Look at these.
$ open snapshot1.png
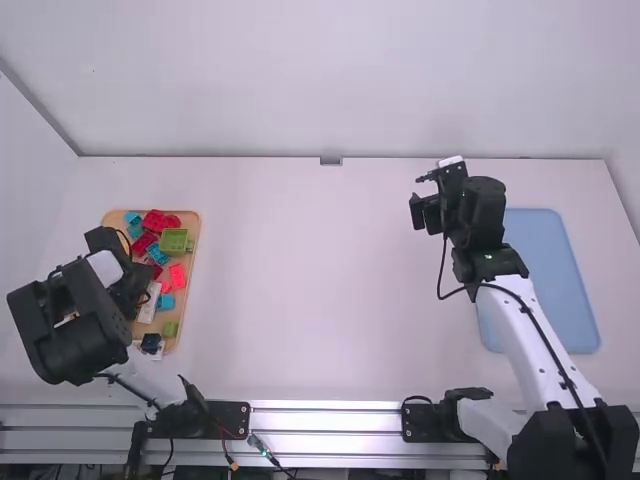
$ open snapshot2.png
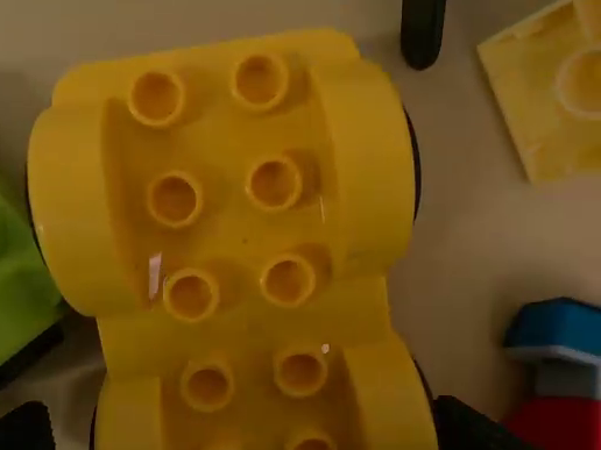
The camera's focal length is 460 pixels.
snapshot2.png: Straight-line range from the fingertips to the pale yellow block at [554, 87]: 3.7 inches.
